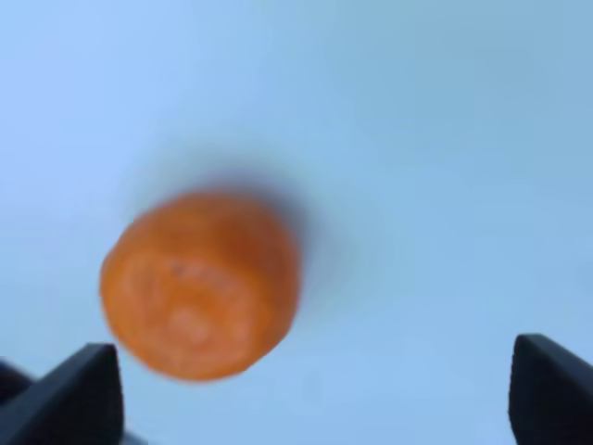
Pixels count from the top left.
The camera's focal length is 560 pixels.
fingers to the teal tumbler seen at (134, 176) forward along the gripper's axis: Teal tumbler not visible
